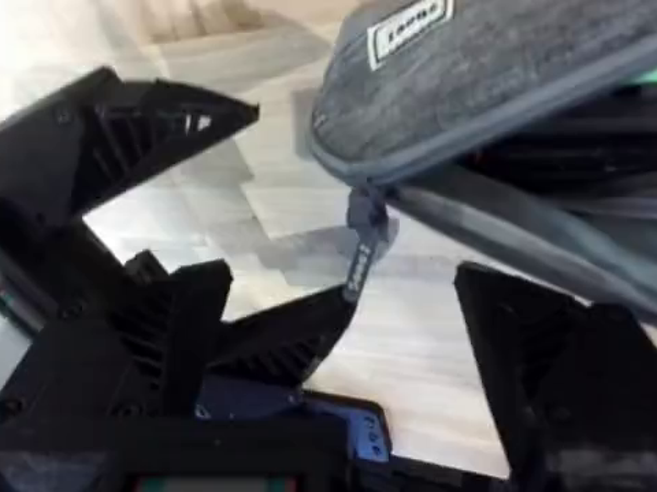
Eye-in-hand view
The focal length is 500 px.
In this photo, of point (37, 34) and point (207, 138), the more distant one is point (37, 34).
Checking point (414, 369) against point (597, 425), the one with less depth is point (597, 425).
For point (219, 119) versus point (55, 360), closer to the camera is point (55, 360).
